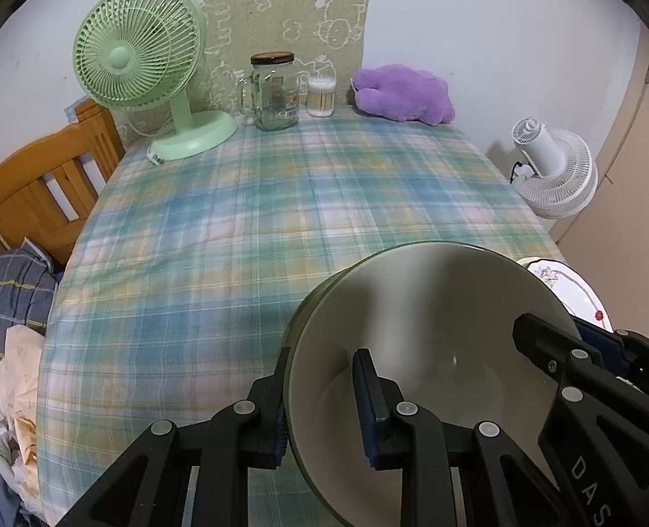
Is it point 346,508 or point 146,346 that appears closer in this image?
point 346,508

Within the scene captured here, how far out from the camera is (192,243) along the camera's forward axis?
0.28 metres

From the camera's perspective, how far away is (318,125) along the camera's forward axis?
46.4 centimetres

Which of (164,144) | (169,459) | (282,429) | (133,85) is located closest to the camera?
(169,459)

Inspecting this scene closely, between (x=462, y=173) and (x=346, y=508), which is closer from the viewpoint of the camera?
(x=346, y=508)

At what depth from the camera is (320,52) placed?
444 mm

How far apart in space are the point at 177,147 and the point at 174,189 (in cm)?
10.9

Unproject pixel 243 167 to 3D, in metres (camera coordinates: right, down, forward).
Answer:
(-0.116, -0.141, 0.371)

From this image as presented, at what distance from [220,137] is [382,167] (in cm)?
27.7

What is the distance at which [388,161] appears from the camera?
1.295 feet

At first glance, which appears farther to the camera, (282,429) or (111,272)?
(111,272)

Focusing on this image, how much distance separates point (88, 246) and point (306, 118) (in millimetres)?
439

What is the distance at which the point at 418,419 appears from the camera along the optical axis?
0.07 meters

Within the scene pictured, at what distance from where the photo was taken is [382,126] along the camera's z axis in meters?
0.48

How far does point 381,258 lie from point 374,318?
31 millimetres

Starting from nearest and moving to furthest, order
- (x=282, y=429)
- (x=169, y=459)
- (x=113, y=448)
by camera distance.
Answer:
(x=169, y=459) < (x=282, y=429) < (x=113, y=448)

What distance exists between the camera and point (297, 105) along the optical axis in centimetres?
42.8

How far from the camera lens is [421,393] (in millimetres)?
138

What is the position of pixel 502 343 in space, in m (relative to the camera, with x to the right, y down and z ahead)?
(0.097, 0.042, 0.123)

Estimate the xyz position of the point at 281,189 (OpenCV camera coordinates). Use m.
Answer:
(-0.054, -0.094, 0.339)

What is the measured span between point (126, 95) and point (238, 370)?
39.3cm

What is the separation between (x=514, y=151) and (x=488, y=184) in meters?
0.53

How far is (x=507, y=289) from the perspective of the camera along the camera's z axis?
0.12 m
